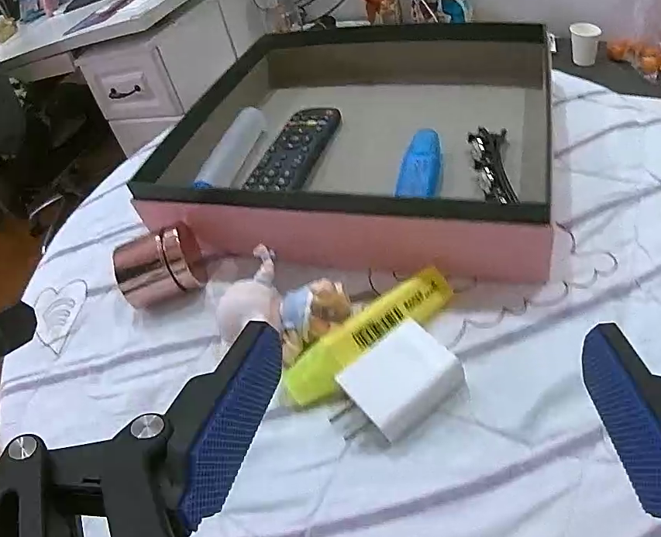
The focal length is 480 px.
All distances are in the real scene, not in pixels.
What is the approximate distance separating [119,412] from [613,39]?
1.22 m

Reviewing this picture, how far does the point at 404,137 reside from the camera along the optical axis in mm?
361

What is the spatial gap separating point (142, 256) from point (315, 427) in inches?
5.93

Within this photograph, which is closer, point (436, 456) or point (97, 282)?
point (436, 456)

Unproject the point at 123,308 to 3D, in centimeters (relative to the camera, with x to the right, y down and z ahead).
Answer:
(-14.8, 3.1, 31.8)

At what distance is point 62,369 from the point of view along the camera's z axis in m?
0.29

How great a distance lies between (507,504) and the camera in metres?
0.18

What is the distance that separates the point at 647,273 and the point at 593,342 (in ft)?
0.56

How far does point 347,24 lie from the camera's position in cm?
121.3

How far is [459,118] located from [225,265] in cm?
21.4

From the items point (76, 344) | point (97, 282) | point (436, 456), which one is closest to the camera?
point (436, 456)

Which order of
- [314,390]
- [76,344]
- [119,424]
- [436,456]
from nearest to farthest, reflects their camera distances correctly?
[436,456], [314,390], [119,424], [76,344]

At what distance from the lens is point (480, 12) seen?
41.37 inches

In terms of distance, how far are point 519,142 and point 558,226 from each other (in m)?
0.09

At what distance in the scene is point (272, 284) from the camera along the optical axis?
27.4cm

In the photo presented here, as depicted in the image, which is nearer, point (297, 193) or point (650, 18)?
point (297, 193)

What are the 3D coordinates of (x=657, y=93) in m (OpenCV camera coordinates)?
(0.684, -0.363, 0.790)

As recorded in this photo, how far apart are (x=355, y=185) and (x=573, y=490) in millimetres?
242

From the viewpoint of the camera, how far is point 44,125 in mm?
1269

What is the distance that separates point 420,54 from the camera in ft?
1.30

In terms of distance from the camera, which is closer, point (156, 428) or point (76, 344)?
point (156, 428)

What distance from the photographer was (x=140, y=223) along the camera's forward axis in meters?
0.38

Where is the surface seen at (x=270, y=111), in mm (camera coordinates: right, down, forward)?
(-61, -145, 435)
